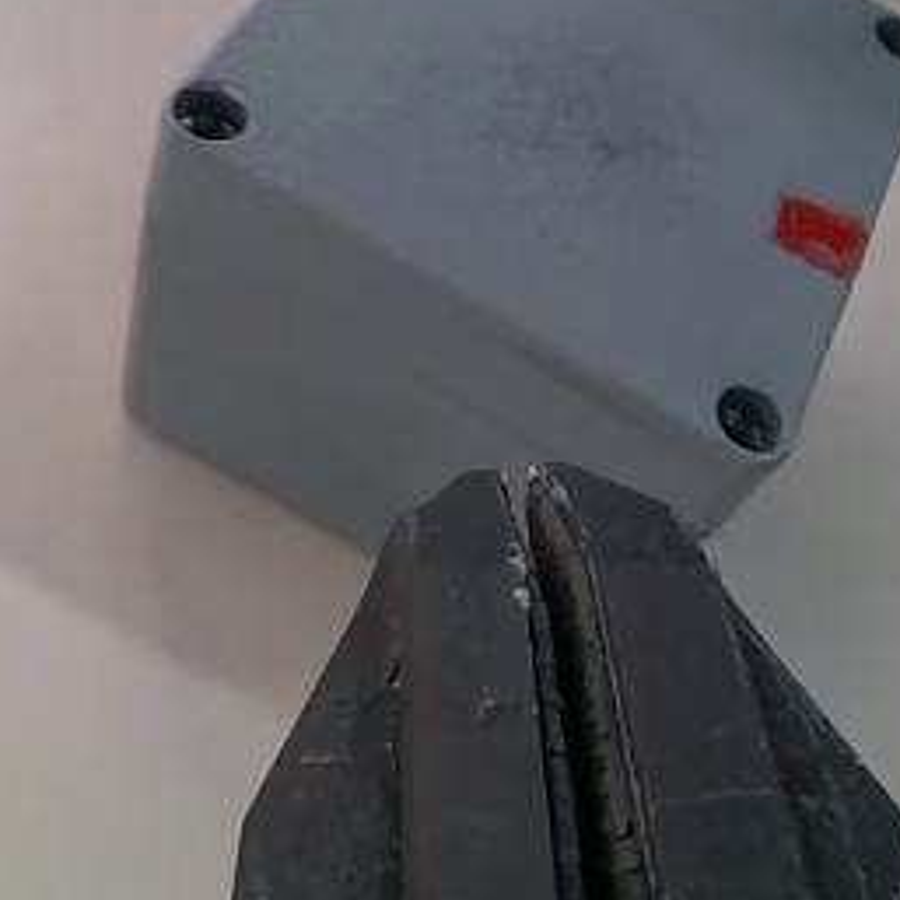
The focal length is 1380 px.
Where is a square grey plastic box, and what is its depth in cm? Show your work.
Pixel: (520, 187)
Edges: (215, 52), (815, 379)
Apparent size = sqrt((815 - 215)**2 + (379 - 52)**2) = 683 px
Physical size ~ 7.0 cm
Distance = focal length * physical size / apparent size = 1380 * 7.0 / 683 = 14.1 cm
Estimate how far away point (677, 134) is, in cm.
15.4
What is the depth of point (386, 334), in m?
0.143
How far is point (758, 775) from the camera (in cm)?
6.5
